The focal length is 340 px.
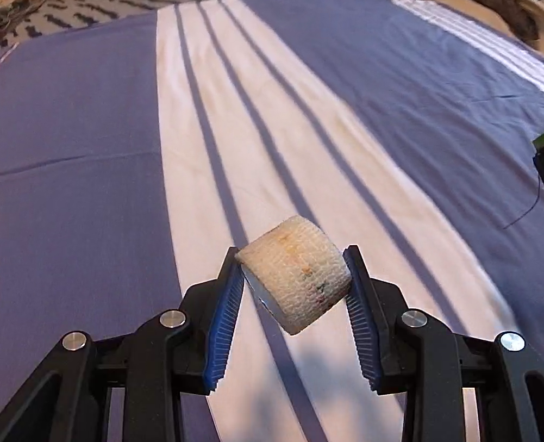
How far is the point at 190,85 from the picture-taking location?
0.382 meters

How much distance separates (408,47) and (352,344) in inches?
20.72

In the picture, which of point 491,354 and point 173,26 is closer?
point 491,354

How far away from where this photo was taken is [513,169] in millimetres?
269

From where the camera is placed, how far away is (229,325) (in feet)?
0.300

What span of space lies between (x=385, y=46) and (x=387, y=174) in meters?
0.337

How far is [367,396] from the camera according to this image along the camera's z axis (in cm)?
16.1

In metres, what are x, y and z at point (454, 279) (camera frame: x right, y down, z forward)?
(0.122, 0.043, 0.203)

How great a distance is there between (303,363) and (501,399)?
134mm

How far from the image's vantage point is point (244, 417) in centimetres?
15.7

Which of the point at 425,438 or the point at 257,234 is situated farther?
the point at 257,234

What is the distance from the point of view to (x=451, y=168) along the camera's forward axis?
27.4cm

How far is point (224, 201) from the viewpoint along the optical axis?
0.258 m

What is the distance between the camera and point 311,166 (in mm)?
283

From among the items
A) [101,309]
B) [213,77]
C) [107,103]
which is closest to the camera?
[101,309]

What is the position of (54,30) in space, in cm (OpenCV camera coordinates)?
(-57.2, -45.3, 61.8)

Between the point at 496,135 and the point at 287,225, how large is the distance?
33.6cm

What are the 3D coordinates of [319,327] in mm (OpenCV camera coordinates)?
(27, 64, 190)

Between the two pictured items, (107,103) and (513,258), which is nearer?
(513,258)

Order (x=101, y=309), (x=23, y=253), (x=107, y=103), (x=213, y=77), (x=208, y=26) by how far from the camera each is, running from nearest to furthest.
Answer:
1. (x=101, y=309)
2. (x=23, y=253)
3. (x=107, y=103)
4. (x=213, y=77)
5. (x=208, y=26)

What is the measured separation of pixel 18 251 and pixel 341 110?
342mm

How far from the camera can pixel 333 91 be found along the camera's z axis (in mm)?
366

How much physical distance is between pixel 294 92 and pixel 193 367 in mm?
348
